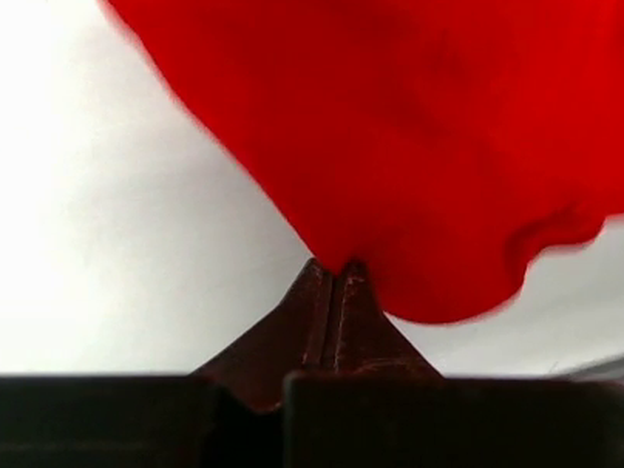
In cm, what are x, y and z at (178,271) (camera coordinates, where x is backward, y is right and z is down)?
(-22.1, -4.7, 1.3)

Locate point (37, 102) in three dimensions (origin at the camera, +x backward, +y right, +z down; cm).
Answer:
(-18.6, -8.2, -4.0)

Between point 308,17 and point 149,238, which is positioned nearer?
point 308,17

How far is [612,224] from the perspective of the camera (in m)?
0.226

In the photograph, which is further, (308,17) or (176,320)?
(176,320)

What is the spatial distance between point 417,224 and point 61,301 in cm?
12.9

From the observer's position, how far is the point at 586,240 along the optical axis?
0.222 m

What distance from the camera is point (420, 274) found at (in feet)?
0.681

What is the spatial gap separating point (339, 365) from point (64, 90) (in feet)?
0.460

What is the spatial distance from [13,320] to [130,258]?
5.0 centimetres

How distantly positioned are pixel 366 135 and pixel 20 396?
0.165 meters

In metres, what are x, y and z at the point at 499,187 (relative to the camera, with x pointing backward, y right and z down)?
(-0.205, 0.065, -0.016)

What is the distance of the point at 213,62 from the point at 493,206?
0.104 metres

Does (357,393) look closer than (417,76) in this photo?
Yes

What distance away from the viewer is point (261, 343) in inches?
3.71

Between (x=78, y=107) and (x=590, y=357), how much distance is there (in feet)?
0.750

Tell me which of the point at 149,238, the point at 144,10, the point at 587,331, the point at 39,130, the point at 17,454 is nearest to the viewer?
the point at 17,454

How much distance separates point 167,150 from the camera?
0.648ft

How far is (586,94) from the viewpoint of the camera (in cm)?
19.2

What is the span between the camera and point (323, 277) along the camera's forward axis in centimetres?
13.1

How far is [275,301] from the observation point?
0.762ft

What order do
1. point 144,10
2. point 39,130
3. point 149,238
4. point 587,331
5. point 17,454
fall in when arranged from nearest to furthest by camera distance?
1. point 17,454
2. point 144,10
3. point 39,130
4. point 149,238
5. point 587,331

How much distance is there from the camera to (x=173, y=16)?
17.2cm
